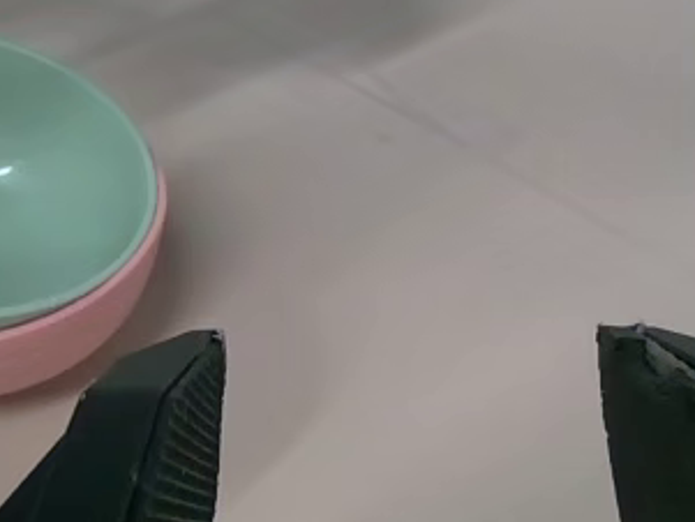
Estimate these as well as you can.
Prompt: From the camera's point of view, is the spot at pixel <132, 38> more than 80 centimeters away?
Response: No.

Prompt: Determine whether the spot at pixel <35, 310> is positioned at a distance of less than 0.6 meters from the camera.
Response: Yes.

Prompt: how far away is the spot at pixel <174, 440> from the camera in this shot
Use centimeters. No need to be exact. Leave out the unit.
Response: 7

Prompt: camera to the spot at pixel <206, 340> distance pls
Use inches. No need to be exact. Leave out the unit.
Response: 4

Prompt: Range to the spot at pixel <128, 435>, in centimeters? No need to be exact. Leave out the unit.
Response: 7

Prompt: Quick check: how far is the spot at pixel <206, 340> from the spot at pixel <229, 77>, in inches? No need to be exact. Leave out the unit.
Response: 15

